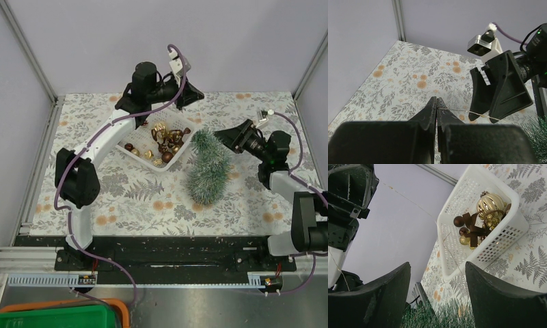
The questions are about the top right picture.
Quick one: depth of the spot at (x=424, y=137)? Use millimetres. Approx. 46 mm
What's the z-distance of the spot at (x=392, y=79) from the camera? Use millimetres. Approx. 570 mm
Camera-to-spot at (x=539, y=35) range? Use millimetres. Approx. 247 mm
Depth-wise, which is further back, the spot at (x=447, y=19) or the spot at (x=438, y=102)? The spot at (x=447, y=19)
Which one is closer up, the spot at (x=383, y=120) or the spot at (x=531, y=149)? The spot at (x=531, y=149)
